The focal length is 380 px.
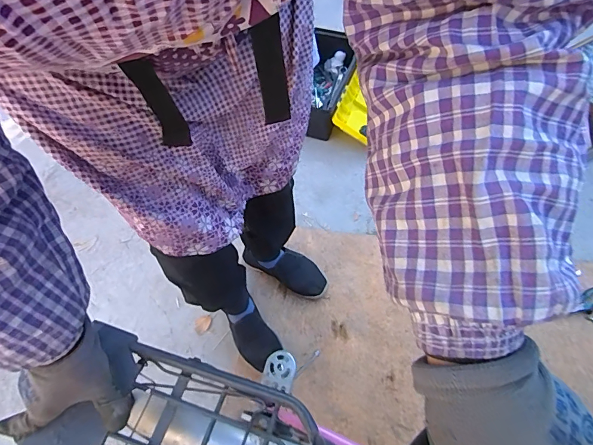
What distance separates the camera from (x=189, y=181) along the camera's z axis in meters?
0.564

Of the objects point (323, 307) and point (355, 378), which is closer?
point (355, 378)

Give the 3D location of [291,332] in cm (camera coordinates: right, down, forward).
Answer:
(-1.1, 27.9, 99.5)

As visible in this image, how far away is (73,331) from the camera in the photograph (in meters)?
0.377

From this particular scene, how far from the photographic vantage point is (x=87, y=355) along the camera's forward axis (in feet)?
1.361

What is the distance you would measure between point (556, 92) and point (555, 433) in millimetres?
170

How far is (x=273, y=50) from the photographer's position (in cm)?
38.8

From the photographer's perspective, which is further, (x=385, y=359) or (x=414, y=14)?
(x=385, y=359)

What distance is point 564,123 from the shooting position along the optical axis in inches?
7.71

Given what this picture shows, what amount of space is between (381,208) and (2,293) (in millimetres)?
307

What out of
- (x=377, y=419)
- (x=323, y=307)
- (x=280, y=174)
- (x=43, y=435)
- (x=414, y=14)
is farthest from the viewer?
(x=323, y=307)

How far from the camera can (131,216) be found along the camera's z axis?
0.566 metres

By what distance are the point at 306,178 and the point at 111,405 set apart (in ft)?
2.998

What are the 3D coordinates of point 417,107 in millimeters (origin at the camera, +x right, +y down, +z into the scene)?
(66, -62, 203)

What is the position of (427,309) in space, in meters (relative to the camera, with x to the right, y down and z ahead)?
(0.068, 0.045, 0.198)

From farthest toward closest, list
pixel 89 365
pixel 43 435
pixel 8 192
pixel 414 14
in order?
pixel 43 435, pixel 89 365, pixel 8 192, pixel 414 14

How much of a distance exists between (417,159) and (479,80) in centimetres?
5.0

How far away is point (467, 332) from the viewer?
19.9 centimetres

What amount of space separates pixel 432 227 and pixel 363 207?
3.246 ft

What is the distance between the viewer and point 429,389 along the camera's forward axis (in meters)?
0.211

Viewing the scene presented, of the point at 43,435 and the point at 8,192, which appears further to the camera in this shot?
the point at 43,435

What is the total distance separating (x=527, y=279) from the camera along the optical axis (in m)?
0.178

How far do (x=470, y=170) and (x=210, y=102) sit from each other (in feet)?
1.425
